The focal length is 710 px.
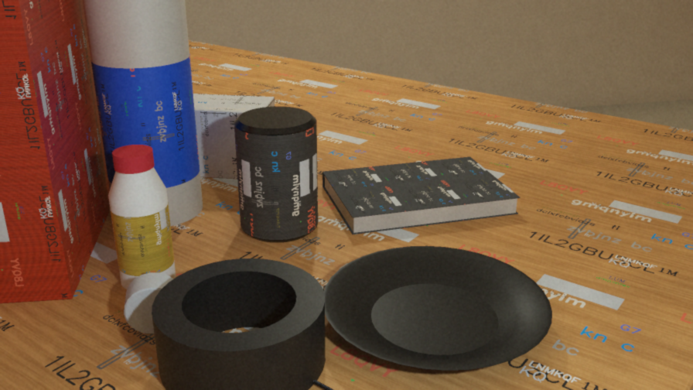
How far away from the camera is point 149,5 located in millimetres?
600

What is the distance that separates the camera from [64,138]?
56.2 cm

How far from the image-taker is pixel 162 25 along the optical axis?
0.612 meters

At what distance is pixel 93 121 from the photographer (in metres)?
0.661

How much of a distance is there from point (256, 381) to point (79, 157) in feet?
0.928

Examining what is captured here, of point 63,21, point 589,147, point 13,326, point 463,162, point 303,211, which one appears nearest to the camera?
point 13,326

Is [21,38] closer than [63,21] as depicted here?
Yes

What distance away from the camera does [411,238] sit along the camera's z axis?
0.660 m

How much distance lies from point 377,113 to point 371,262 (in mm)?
466

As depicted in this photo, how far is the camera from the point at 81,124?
2.026ft

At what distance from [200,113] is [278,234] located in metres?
0.197

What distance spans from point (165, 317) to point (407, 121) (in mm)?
591

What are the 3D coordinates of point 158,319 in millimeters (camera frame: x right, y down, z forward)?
(-120, 79, 453)

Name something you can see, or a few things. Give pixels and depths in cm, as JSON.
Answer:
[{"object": "can", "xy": [277, 172], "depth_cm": 62.0}, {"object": "plate", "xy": [437, 308], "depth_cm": 54.5}, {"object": "bottle", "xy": [140, 215], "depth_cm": 54.6}, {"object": "book", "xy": [417, 194], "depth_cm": 70.7}]

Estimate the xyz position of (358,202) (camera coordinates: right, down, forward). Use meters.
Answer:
(0.012, 0.007, 0.690)

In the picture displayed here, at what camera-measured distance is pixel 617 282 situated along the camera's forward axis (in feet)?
1.931

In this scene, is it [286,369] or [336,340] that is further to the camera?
[336,340]

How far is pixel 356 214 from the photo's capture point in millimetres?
664
